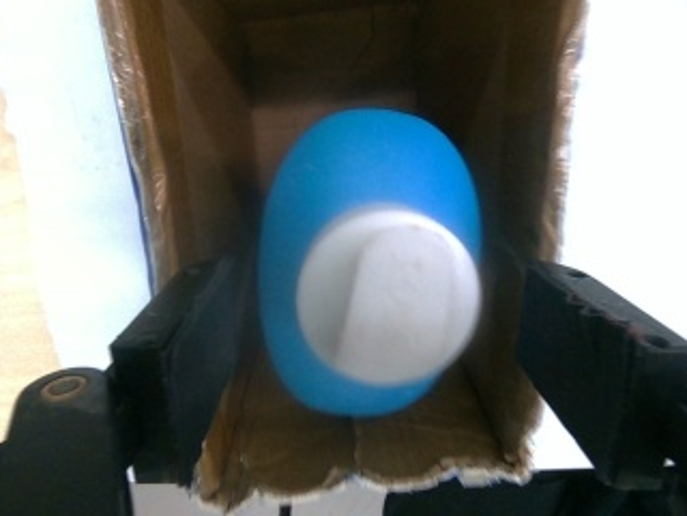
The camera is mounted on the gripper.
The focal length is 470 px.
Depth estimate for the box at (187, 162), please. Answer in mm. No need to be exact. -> about 128 millimetres
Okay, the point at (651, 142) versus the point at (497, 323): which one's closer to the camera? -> the point at (497, 323)
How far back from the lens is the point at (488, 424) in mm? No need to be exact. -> about 144 millimetres
